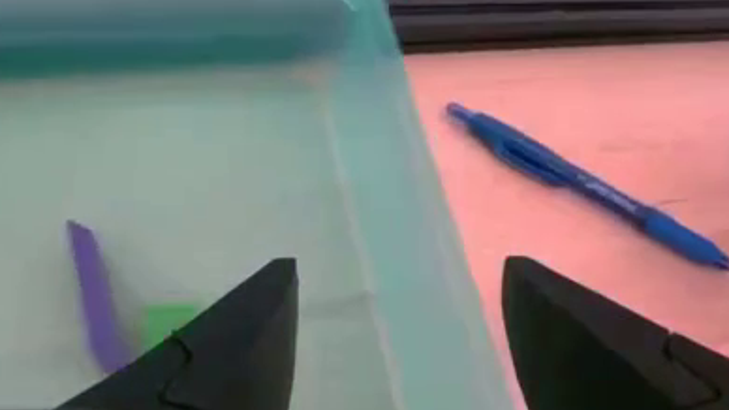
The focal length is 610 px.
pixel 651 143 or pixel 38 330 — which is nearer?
pixel 38 330

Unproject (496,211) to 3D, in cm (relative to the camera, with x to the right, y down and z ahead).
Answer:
(5.6, 0.3, 26.1)

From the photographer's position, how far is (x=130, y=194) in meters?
0.225

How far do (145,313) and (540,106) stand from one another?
0.663 ft

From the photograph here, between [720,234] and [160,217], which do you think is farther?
[720,234]

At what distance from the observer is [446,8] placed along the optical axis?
293mm

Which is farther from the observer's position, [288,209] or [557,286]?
[288,209]

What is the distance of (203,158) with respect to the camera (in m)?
0.240

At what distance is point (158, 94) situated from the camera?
0.815 feet

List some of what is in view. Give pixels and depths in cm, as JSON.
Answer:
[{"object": "teal translucent plastic bin", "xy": [389, 177], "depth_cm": 25.6}, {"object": "blue pen", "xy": [590, 185], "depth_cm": 27.0}]

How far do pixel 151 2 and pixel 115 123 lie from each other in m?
0.050

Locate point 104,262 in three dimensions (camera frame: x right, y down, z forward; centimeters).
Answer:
(-9.1, 2.0, 21.1)

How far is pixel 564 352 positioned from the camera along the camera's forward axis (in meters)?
0.084

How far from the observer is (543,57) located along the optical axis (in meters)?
0.315

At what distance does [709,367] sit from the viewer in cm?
6.8

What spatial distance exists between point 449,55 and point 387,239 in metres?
0.110

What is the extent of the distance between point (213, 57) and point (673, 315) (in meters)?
0.222

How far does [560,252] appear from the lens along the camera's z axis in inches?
10.17
